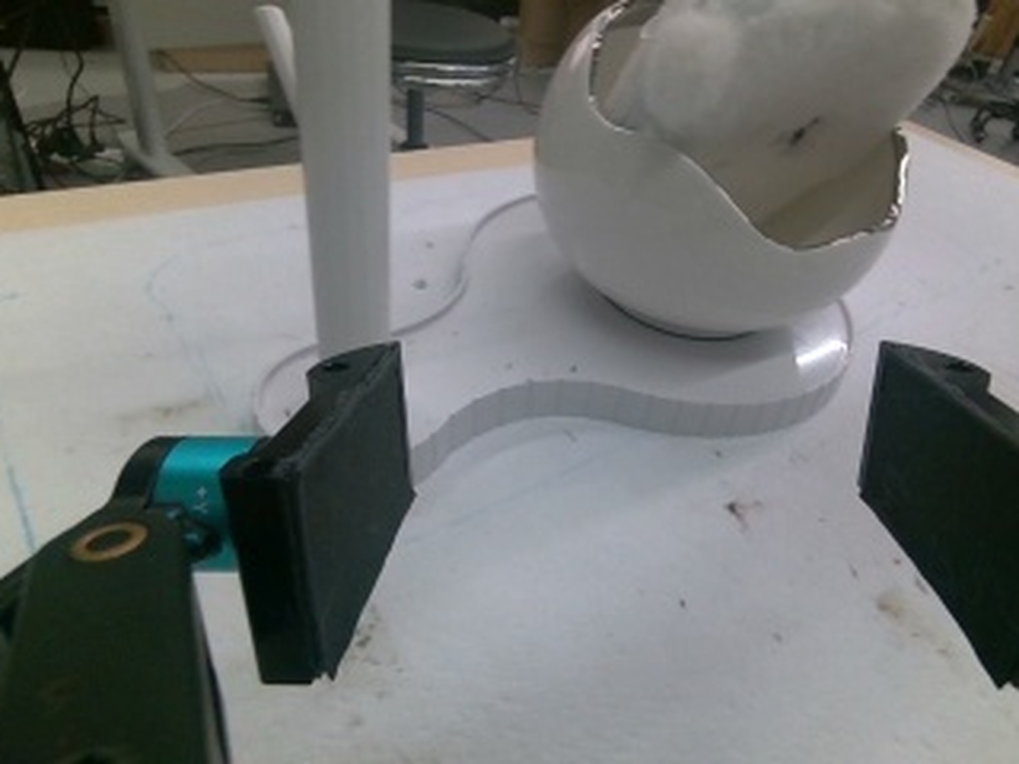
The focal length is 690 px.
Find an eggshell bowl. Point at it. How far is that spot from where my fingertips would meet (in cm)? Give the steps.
Where the fingertips would meet: pixel (635, 428), depth ≈ 11.4 cm
Eggshell bowl: pixel (718, 278), depth ≈ 22.2 cm
Ahead = object depth - fingertip depth = 22.2 - 11.4 = 10.8 cm
Right of the fingertips ≈ 3.6 cm
Down from the fingertips ≈ -4.1 cm
Distance = √(ahead² + right² + down²) = √(10.8² + 3.6² + (-4.1)²) = 12.1 cm
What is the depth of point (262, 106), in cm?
199.2
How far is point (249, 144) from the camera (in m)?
1.785
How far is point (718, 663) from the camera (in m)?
0.176
